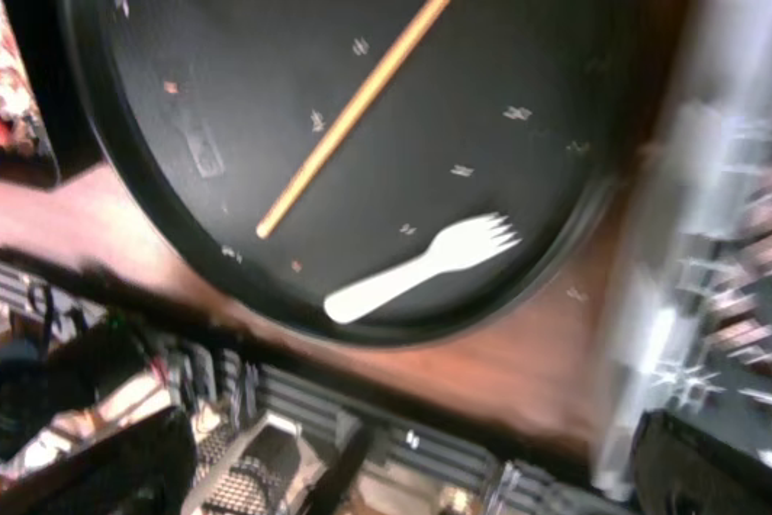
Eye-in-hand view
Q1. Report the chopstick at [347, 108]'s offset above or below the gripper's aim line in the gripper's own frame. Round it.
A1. Move 4 centimetres up.

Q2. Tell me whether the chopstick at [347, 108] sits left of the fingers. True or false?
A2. True.

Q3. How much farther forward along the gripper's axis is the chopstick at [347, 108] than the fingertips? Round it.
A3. The chopstick at [347, 108]: 23 centimetres.

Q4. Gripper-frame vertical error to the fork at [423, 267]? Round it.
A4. Move 7 centimetres down.

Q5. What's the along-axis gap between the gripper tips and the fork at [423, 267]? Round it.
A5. 22 centimetres ahead.

